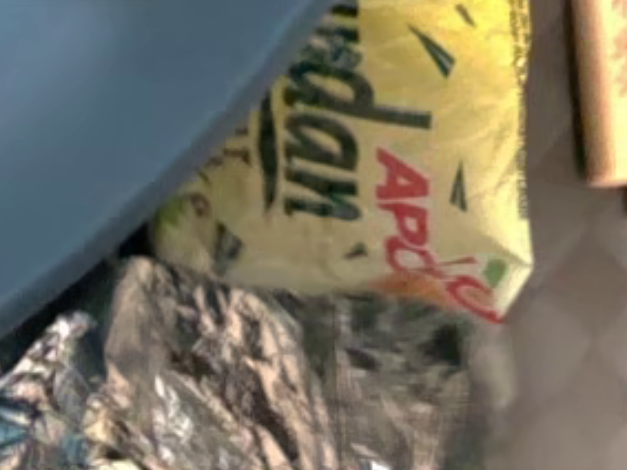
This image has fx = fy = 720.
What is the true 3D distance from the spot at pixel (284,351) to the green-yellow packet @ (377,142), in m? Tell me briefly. The spot at pixel (284,351) and the green-yellow packet @ (377,142) sit about 0.027 m from each other.
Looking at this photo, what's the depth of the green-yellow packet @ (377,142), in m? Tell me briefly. The estimated depth of the green-yellow packet @ (377,142) from the camera is 0.088 m.
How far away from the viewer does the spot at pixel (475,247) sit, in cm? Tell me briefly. The range from the camera to the spot at pixel (475,247) is 9.1 cm.
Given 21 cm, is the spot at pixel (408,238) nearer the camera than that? yes
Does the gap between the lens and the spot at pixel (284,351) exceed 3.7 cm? yes
